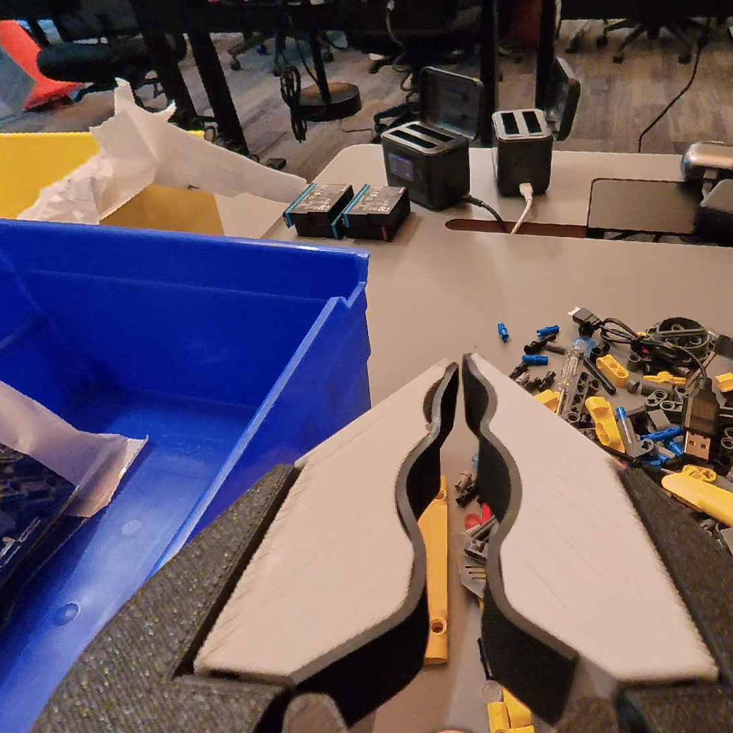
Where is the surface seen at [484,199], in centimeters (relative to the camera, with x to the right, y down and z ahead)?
(11.6, -14.9, 49.9)

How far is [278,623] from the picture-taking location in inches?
2.73

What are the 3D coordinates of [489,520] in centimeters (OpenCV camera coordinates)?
(5.9, 7.1, 23.2)

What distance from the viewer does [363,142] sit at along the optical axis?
2.754 m

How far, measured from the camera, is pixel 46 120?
3474 millimetres

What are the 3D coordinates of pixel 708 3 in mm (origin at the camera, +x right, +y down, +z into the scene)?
(854, -881, 1283)

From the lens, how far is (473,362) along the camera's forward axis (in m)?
0.130

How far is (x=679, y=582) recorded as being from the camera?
66mm

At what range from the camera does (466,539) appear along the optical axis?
224 mm

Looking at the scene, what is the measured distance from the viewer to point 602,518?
0.257 feet

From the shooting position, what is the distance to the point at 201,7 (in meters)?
1.855

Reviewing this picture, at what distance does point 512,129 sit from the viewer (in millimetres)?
480
